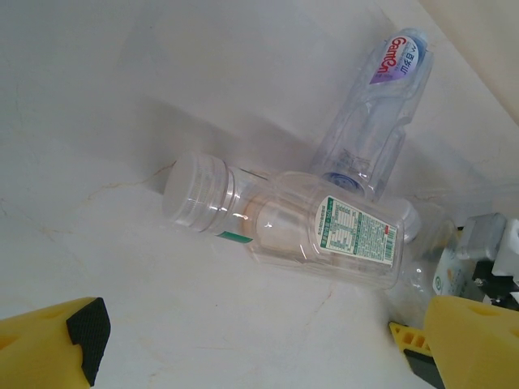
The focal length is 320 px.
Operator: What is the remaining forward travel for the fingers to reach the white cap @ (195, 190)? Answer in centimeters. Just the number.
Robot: 6.7
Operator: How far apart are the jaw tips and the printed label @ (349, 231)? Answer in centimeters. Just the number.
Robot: 11.0
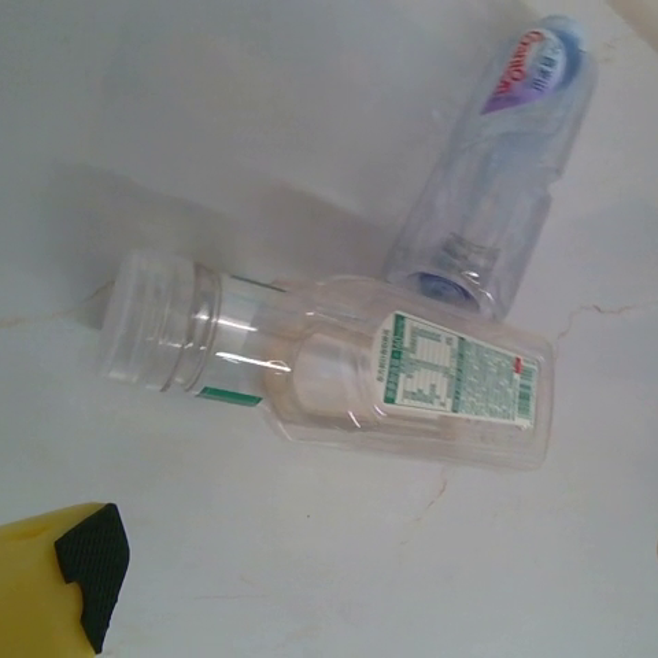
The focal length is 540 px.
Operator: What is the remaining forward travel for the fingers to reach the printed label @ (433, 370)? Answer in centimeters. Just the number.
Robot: 8.6
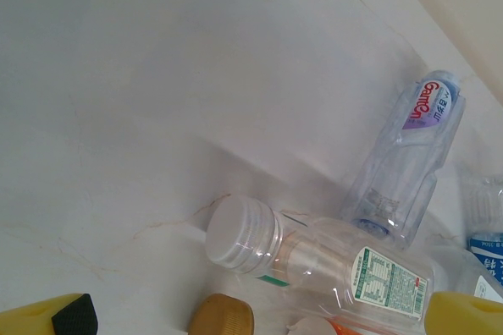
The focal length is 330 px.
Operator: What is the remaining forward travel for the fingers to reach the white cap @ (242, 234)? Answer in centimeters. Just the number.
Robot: 6.8
